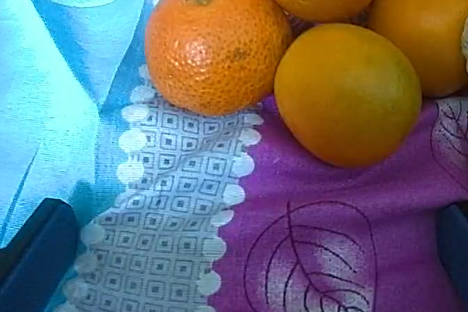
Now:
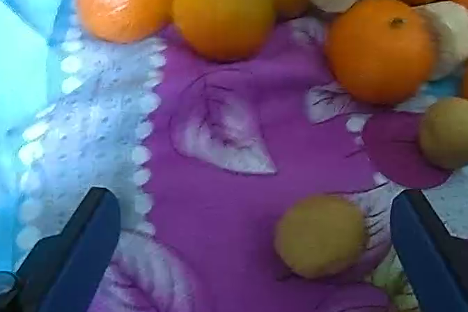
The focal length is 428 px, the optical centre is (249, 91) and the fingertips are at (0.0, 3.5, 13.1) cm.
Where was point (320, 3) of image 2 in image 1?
out of view
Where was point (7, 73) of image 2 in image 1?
[50, 141]
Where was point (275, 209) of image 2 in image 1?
out of view
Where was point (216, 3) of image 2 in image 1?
[337, 89]
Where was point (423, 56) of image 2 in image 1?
out of view
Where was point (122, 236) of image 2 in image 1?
out of view
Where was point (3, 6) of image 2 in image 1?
[55, 49]
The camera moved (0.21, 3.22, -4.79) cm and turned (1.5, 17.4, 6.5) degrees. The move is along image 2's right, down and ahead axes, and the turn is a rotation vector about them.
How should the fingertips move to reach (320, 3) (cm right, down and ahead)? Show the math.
Match in image 1: out of view, so can't triangulate
Estimated depth: about 16.1 cm
Right of the camera = (x - centre x) * depth / focal length = (320 - 249) * 16.1 / 428 = 2.7 cm
Down from the camera = (y - centre y) * depth / focal length = (3 - 91) * 16.1 / 428 = -3.3 cm
Offset = (right, down, depth) - fingertips = (2.7, -3.3, 16.1) - (0.0, 3.5, 13.1) = (2.7, -6.8, 3.0) cm
Is that point where the fingertips would close? no
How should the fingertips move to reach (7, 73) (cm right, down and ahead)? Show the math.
Match in image 1: (50, 141)
Lens distortion: too large to triangulate
Estimated depth: about 13.8 cm
Right of the camera: about -8.8 cm
Down from the camera: about -0.6 cm
Offset = (right, down, depth) - fingertips = (-8.8, -0.6, 13.8) - (0.0, 3.5, 13.1) = (-8.8, -4.1, 0.7) cm
Is that point where the fingertips would close? no
